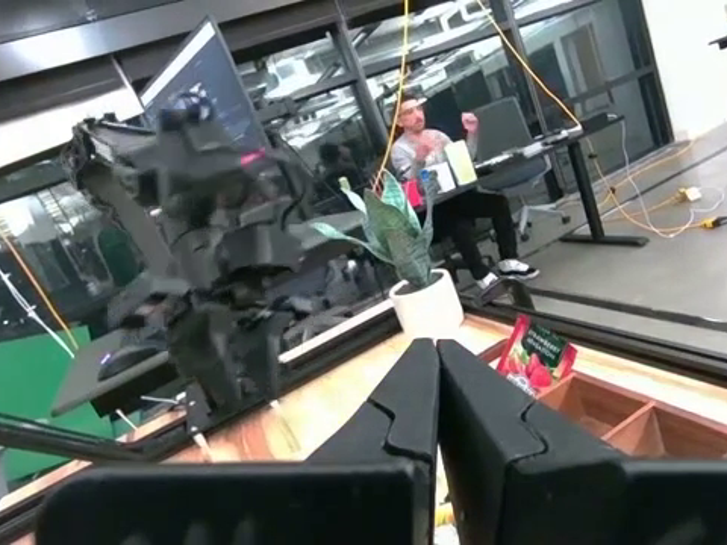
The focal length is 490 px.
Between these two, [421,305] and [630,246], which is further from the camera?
[630,246]

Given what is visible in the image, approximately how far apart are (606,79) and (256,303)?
4672 millimetres

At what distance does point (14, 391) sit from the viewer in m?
2.49

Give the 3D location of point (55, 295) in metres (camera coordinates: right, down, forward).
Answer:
(-2.085, 0.160, 3.456)

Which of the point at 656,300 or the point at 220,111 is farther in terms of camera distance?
the point at 656,300

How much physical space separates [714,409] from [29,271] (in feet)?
12.88

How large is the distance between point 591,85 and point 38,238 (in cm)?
445.9

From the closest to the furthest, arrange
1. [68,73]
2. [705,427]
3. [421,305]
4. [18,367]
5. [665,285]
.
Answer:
1. [705,427]
2. [421,305]
3. [665,285]
4. [18,367]
5. [68,73]

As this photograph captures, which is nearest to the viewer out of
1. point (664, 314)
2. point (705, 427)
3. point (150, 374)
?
point (705, 427)

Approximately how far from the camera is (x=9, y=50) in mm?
3192

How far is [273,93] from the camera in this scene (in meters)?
3.64

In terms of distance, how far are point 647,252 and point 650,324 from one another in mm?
860

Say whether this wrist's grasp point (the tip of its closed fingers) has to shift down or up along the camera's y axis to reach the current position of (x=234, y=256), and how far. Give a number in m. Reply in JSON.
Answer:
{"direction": "up", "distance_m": 0.032}

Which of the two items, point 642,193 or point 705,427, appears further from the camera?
point 642,193

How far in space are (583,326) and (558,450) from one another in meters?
0.51

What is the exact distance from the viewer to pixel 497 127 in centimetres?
305.4

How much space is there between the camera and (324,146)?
3.74 meters

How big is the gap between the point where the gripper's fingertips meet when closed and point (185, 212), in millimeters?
362

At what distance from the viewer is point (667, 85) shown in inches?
160.33

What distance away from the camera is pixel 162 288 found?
35.8cm

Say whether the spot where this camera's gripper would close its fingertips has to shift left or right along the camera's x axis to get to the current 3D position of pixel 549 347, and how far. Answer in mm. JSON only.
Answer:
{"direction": "right", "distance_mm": 144}

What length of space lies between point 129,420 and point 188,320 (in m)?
0.70

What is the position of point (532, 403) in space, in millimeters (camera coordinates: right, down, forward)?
(25, 19, 71)

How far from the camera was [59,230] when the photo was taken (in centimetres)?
343.5

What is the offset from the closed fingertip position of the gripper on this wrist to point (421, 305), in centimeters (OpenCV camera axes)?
(6.6, 2.8, 58.4)

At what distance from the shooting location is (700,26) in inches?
157.97

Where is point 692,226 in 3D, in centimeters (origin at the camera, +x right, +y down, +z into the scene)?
(192.7, -27.0, 272.5)
